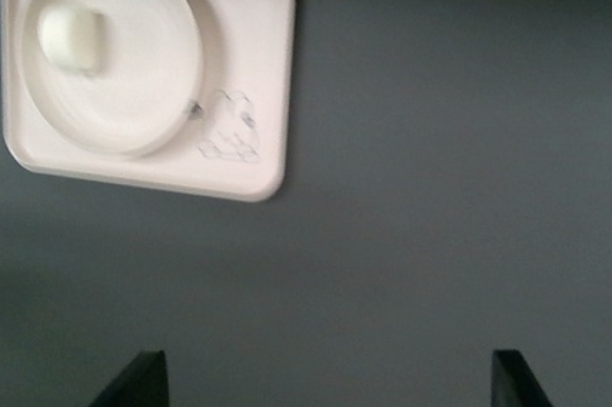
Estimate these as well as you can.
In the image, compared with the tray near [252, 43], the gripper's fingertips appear lower.
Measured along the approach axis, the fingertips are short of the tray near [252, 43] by 379 millimetres.
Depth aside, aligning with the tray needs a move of 83 millimetres to the left and 141 millimetres up.
